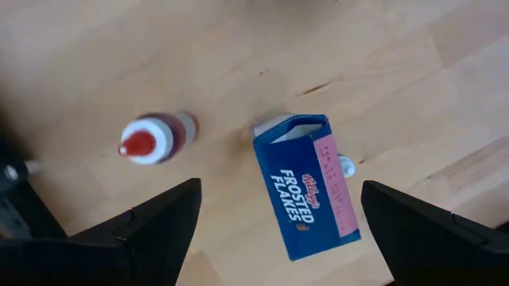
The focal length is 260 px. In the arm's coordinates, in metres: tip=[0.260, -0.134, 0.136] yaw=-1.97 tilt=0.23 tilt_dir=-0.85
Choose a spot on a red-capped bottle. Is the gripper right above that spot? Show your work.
Red-capped bottle: at (156, 135)
Where the gripper would land: (271, 176)
Error right in the image ~ -0.065 m
Error up in the image ~ 0.018 m
Image right, in the arm's axes = (cos(yaw), sin(yaw)) = (cos(-1.97), sin(-1.97)) = (-0.389, -0.921)
Image up, in the arm's axes = (-sin(yaw), cos(yaw)) = (0.921, -0.389)
Move = error right * image right + error up * image up = -0.065 * (-0.389, -0.921) + 0.018 * (0.921, -0.389) = (0.042, 0.053) m
Target = tip + move = (0.260, -0.134) + (0.042, 0.053) = (0.302, -0.081) m
Length of the move = sqrt(0.042**2 + 0.053**2) = 0.068 m
Lined up (within 0.02 m)? 0.068 >= 0.02, so no
